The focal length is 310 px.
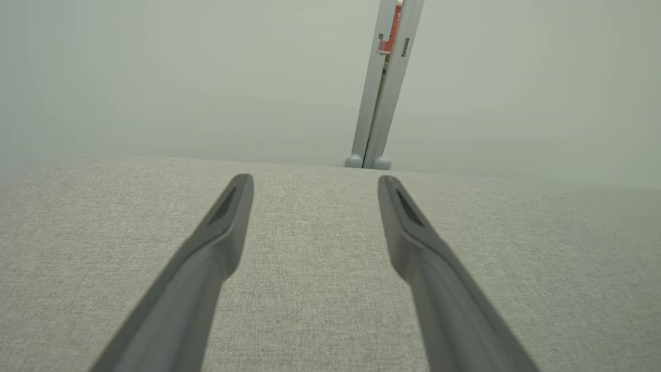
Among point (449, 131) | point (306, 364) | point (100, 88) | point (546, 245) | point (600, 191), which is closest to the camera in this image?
point (306, 364)

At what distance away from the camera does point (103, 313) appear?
188 mm

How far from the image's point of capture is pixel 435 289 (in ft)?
0.235

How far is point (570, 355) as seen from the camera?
0.712 feet

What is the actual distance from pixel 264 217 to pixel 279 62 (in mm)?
405

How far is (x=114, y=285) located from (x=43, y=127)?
2.078 ft

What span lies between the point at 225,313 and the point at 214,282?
15.1cm

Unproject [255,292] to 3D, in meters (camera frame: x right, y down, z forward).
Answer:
(-0.053, 0.075, 0.218)

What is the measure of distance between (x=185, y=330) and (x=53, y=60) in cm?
73.6

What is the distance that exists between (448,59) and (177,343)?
686 mm

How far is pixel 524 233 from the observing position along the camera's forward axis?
32.6 cm

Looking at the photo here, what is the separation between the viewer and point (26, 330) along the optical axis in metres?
0.171

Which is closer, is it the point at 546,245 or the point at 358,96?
the point at 546,245

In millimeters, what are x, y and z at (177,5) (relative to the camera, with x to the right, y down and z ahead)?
(-272, -323, 506)

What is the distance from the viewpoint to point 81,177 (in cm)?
30.6

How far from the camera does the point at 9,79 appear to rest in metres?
0.529

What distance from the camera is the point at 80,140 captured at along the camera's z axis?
0.619 meters

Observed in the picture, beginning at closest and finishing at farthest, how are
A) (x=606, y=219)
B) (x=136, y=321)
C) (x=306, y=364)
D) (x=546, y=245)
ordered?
(x=136, y=321) → (x=306, y=364) → (x=546, y=245) → (x=606, y=219)

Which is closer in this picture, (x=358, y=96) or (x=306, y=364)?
(x=306, y=364)

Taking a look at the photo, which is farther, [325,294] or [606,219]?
[606,219]

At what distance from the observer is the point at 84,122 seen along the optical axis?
599 millimetres

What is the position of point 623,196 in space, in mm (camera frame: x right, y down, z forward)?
(428, 16, 467)

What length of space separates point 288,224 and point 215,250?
212 millimetres
